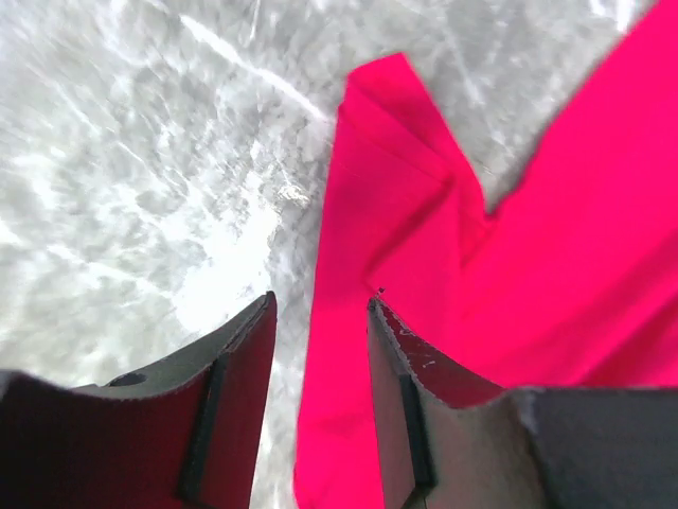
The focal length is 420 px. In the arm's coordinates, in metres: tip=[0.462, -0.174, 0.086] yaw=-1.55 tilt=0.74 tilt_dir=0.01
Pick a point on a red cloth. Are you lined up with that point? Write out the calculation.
Red cloth: pixel (552, 291)
Going straight down, the gripper lands at: (325, 274)
Gap right in the picture ≈ 0.119 m
Gap up in the picture ≈ -0.008 m
Picture right, in the arm's axes = (cos(yaw), sin(yaw)) = (cos(-1.55), sin(-1.55)) = (0.021, -1.000)
Picture up, in the arm's axes = (-sin(yaw), cos(yaw)) = (1.000, 0.021)
Move = gap right * picture right + gap up * picture up = 0.119 * (0.021, -1.000) + (-0.008) * (1.000, 0.021) = (-0.006, -0.119) m
Target = tip + move = (0.462, -0.174) + (-0.006, -0.119) = (0.456, -0.293) m
Length of the move = sqrt((-0.006)^2 + (-0.119)^2) = 0.119 m
Lined up (within 0.02 m)? 0.119 >= 0.02, so no
